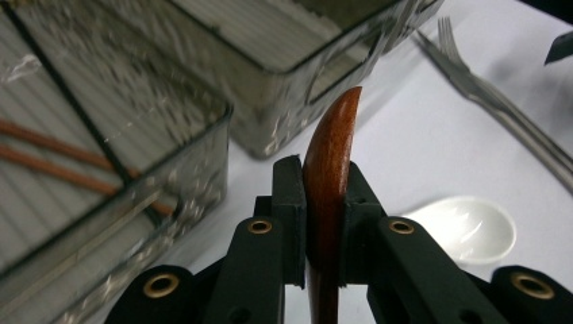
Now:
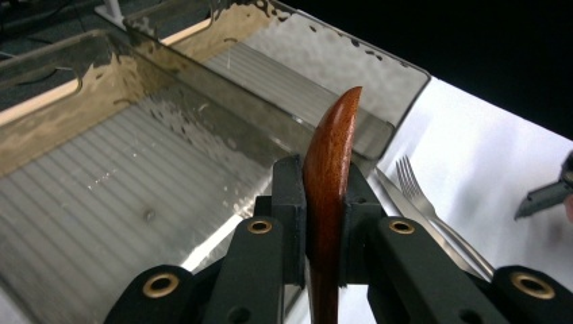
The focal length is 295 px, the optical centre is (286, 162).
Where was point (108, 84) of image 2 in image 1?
out of view
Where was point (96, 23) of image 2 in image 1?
out of view
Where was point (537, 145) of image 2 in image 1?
out of view
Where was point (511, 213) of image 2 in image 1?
[542, 85]
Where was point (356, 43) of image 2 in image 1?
out of view
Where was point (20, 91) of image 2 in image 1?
out of view
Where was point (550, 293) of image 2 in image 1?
on the gripper
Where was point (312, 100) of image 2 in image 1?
out of view
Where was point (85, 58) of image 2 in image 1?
out of view
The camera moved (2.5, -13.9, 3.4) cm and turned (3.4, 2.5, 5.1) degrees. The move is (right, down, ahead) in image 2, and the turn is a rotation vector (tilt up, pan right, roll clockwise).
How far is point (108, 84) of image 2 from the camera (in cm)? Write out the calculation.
Same point in image 1: out of view, so can't triangulate
Estimated depth: about 28.0 cm
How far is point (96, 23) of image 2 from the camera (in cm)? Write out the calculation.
Same point in image 1: out of view, so can't triangulate
Estimated depth: about 148.6 cm
